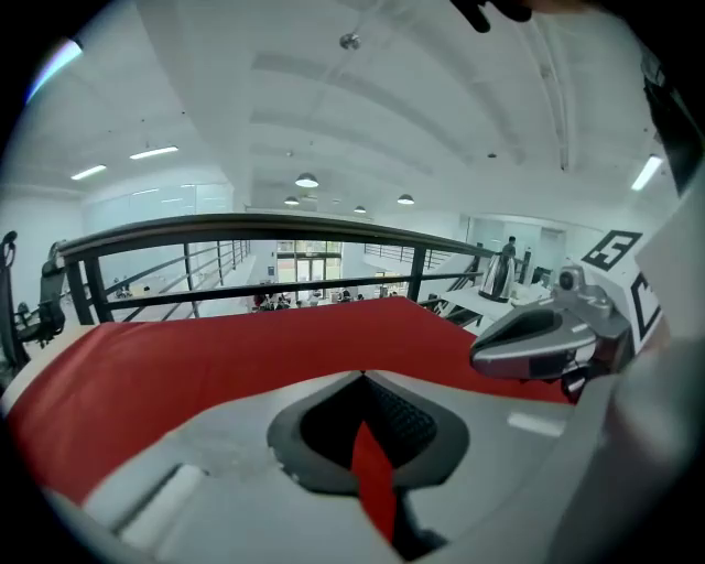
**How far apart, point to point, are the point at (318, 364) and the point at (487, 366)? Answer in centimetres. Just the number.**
25.0

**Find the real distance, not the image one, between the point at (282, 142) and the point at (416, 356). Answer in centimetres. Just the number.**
513.7

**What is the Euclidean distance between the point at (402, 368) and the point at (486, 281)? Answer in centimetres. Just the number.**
67.6

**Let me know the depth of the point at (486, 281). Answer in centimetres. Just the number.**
67.0

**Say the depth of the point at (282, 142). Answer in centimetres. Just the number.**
316.6

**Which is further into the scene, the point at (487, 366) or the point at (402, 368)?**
point at (402, 368)

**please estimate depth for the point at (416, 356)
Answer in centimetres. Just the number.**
30.9

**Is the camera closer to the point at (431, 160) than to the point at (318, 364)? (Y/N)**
N

